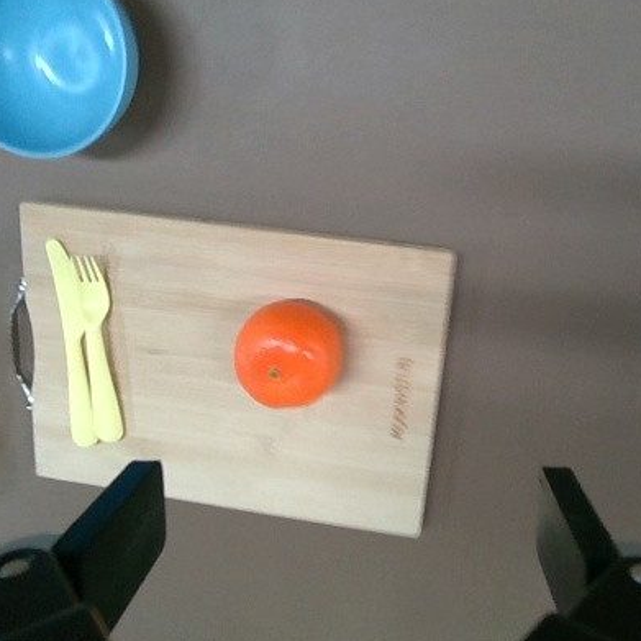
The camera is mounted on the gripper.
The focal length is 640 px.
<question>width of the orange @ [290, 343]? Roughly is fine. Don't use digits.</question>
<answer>seventy-six millimetres</answer>
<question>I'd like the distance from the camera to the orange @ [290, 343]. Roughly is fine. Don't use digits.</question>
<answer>four hundred twenty-nine millimetres</answer>
